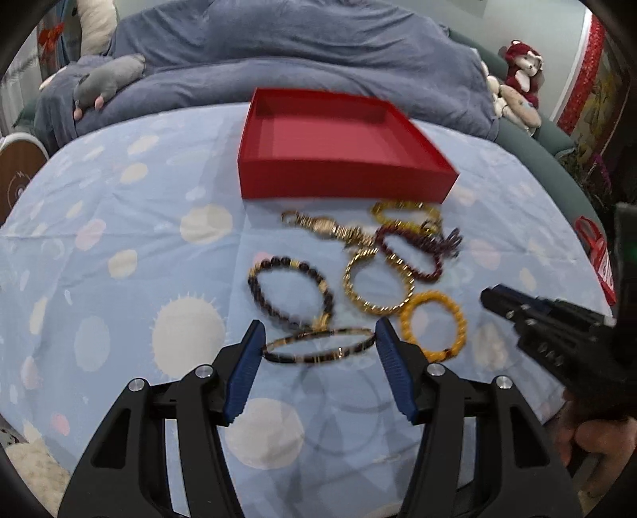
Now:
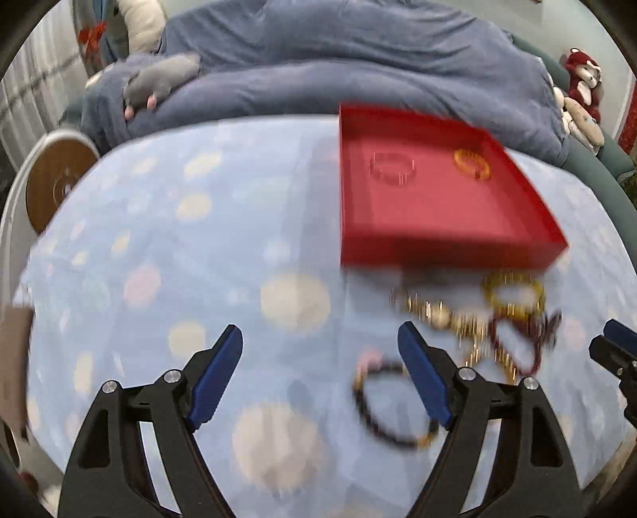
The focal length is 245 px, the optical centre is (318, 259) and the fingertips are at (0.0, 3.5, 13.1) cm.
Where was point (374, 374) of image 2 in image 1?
[267, 268]
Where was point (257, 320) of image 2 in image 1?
[176, 241]
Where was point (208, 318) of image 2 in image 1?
[139, 246]
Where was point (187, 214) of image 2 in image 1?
[128, 179]
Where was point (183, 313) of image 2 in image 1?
[121, 246]
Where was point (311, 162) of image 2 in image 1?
[230, 133]
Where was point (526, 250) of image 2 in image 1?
[412, 175]
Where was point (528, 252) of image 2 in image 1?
[415, 177]
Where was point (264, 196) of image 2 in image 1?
[190, 159]
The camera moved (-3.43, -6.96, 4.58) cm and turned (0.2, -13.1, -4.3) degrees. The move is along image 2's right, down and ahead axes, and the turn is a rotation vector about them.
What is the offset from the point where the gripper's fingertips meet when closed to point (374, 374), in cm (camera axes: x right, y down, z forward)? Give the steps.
In image 1: (267, 268)
Lens distortion: too large to triangulate
Depth by eye ≈ 15.1 cm
Right of the camera ≈ 3.8 cm
Down from the camera ≈ 7.8 cm
Offset = (right, down, depth) − fingertips = (3.8, 7.8, 15.1) − (0.0, 3.5, 13.1) = (3.8, 4.3, 2.0) cm
Between the fingers? no
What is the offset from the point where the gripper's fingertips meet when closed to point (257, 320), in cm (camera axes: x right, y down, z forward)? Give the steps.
In image 1: (176, 241)
Lens distortion: too large to triangulate
Depth by eye ≈ 17.4 cm
Right of the camera ≈ -4.5 cm
Down from the camera ≈ 4.6 cm
Offset = (right, down, depth) − fingertips = (-4.5, 4.6, 17.4) − (0.0, 3.5, 13.1) = (-4.5, 1.1, 4.3) cm
Between the fingers? no
